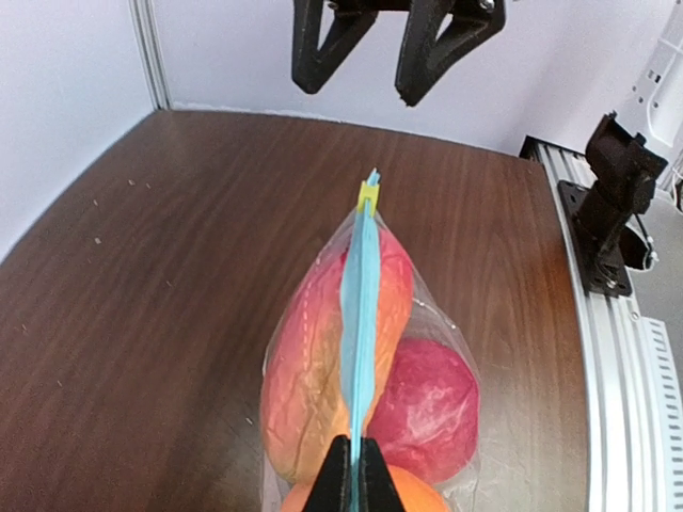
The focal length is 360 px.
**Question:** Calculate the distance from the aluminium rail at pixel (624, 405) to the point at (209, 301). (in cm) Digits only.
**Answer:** 39.8

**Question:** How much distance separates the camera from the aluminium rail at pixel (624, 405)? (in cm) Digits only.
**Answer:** 24.6

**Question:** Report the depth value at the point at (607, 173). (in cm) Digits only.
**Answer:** 30.4

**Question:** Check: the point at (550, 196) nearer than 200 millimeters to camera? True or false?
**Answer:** false

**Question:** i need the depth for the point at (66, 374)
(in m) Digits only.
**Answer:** 0.251

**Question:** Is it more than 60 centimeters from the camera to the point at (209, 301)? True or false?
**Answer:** false

